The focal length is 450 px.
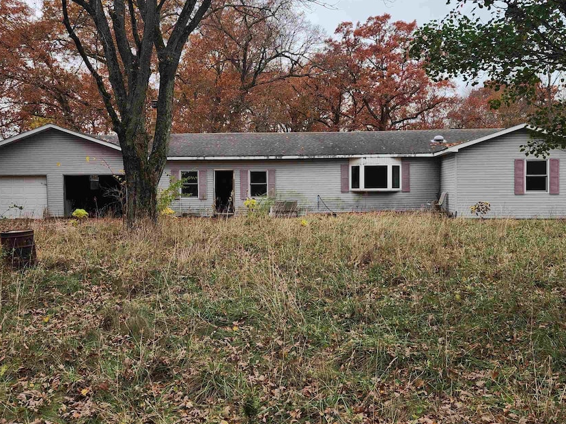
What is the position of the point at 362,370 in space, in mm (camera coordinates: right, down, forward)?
(697, 1395, 3951)

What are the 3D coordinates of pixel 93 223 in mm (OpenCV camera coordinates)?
(-4682, 291, 11071)

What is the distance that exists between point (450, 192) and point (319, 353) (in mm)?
14071

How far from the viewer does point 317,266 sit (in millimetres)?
6813

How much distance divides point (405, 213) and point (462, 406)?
41.9 ft

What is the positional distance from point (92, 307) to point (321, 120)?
27104 mm

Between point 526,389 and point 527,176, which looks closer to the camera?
point 526,389

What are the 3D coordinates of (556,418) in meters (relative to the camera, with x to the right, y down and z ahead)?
(1.94, 1.46, 3.18)

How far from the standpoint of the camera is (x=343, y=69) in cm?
2842

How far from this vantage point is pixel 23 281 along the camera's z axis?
6088mm

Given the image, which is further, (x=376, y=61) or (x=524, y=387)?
(x=376, y=61)

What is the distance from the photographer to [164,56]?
9.56 meters

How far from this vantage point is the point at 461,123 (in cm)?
3117

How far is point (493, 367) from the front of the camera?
12.9 ft

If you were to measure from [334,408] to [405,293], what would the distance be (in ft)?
8.65

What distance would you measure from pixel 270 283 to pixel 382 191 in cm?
1310

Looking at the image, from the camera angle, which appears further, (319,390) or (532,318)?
(532,318)

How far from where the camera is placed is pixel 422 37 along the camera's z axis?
4360mm

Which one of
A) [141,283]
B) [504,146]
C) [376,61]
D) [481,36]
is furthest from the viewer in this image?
[376,61]

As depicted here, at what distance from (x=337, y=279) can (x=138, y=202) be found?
4.88 m

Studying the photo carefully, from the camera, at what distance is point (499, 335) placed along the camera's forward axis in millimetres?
4519

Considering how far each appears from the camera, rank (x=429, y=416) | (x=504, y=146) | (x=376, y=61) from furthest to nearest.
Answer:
(x=376, y=61)
(x=504, y=146)
(x=429, y=416)

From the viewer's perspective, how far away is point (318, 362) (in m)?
4.04
